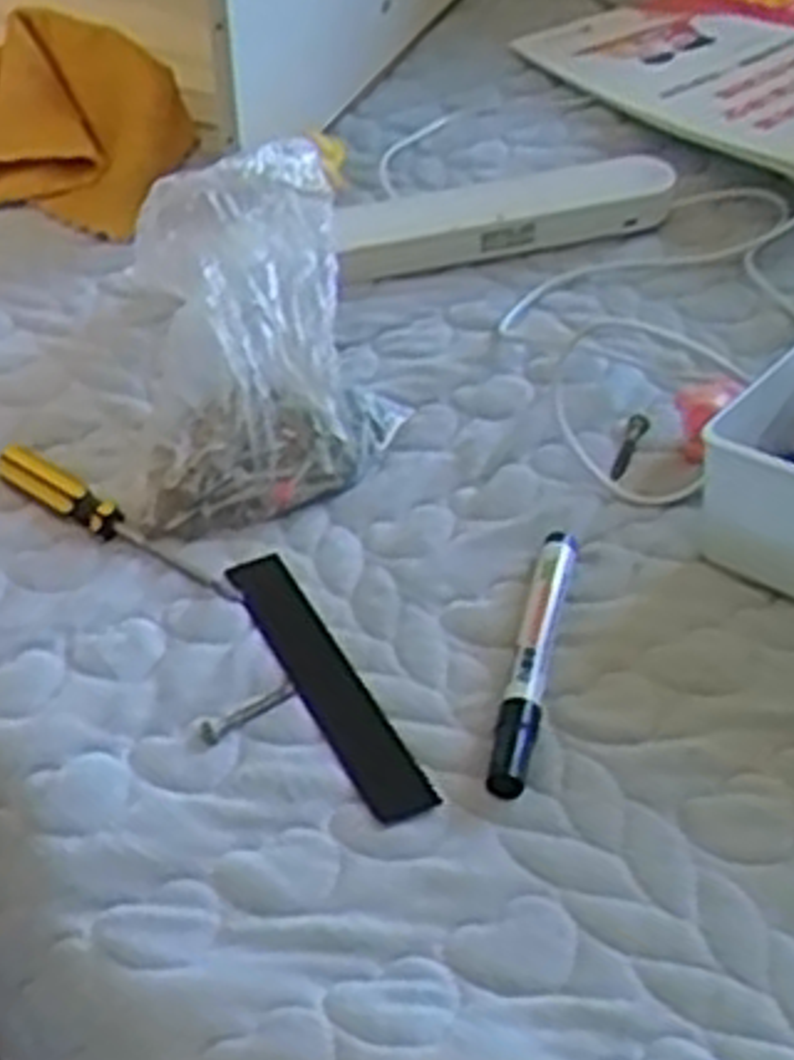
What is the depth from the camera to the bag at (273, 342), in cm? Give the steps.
Opposite edges: (268, 143), (268, 520)
Physical size parallel to the image plane: about 17.3 cm
Size in the image = 520 - 143 = 377 px
Focal length: about 1410 px
Depth = focal length * physical size / size in the image = 1410 * 17.3 / 377 = 64.7 cm
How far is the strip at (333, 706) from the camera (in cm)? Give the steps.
Opposite edges: (244, 563), (414, 817)
Physical size parallel to the image plane: about 11.8 cm
Size in the image = sqrt((414 - 244)^2 + (817 - 563)^2) = 306 px
Depth = focal length * physical size / size in the image = 1410 * 11.8 / 306 = 54.4 cm
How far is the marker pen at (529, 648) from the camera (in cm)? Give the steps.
Opposite edges: (564, 532), (500, 799)
Physical size parallel to the image plane: about 10.4 cm
Size in the image = sqrt((564 - 500)^2 + (799 - 532)^2) = 275 px
Depth = focal length * physical size / size in the image = 1410 * 10.4 / 275 = 53.3 cm
